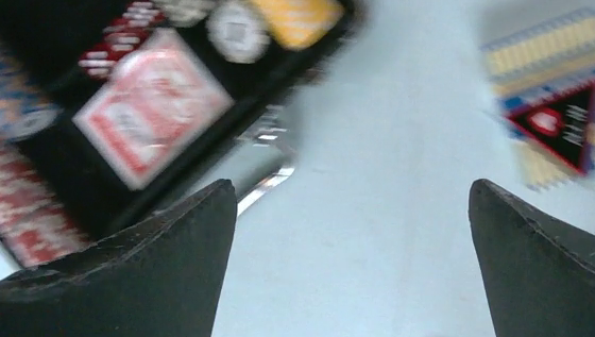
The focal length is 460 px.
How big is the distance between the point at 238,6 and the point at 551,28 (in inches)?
7.36

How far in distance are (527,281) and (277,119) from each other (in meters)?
0.234

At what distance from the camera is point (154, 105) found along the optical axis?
30.5 centimetres

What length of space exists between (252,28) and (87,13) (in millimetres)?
132

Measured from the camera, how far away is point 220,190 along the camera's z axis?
0.460 feet

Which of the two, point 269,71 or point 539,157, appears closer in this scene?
point 539,157

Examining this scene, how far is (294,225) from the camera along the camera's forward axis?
1.058 ft

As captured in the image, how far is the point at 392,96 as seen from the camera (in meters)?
0.291

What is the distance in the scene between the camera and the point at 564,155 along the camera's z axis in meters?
0.240

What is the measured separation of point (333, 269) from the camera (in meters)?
0.320

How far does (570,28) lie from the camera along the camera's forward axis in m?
0.237

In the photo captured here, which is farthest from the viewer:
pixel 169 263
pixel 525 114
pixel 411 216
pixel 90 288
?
pixel 411 216

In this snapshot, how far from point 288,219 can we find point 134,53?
14.9 cm

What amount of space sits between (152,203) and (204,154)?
57 mm

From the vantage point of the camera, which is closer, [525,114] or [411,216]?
[525,114]

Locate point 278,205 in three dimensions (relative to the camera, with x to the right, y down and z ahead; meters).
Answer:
(-0.012, 0.025, 0.323)

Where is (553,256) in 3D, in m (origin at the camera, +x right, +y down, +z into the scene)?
(0.048, 0.017, 0.083)

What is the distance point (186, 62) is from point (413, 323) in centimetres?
22.8

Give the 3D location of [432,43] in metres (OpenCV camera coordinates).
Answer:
(0.086, -0.080, 0.279)

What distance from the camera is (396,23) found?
283mm

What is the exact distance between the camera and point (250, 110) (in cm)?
28.0

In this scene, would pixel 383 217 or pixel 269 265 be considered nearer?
pixel 383 217

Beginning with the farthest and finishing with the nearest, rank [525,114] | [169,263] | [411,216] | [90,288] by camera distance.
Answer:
1. [411,216]
2. [525,114]
3. [169,263]
4. [90,288]
